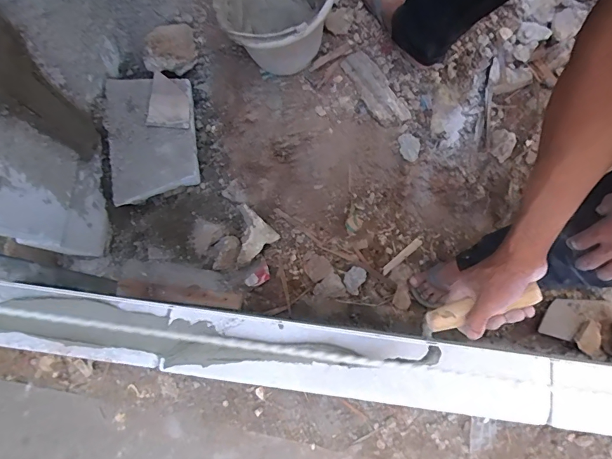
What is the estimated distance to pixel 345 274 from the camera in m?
1.048

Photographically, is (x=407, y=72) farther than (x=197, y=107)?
No

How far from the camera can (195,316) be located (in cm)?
63.2

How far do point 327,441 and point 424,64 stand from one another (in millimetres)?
1492

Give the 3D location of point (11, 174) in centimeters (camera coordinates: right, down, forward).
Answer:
(-51.0, -9.5, 69.9)

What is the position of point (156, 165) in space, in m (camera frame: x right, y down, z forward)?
(-0.354, -0.151, 0.957)

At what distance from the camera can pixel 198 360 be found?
0.612 metres

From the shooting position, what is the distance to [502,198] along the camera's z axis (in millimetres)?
949

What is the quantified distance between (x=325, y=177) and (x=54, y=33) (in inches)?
24.66

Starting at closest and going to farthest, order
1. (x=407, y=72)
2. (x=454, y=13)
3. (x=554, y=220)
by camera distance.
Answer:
(x=554, y=220) < (x=454, y=13) < (x=407, y=72)

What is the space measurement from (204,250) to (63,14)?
0.584 metres

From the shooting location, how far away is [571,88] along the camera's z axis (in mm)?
378

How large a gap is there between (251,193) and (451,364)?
636 mm

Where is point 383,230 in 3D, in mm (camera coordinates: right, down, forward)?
(202, 2, 1048)

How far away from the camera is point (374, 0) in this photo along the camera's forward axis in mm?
884

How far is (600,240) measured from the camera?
1.665ft

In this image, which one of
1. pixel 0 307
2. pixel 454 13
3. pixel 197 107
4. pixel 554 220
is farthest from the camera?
pixel 197 107

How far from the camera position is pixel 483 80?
90.7cm

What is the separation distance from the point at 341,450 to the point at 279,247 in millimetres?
1085

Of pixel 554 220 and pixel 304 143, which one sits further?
pixel 304 143

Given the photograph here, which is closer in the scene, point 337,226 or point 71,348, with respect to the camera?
point 71,348

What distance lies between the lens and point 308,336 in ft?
2.058

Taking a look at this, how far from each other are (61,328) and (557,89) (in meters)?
0.713
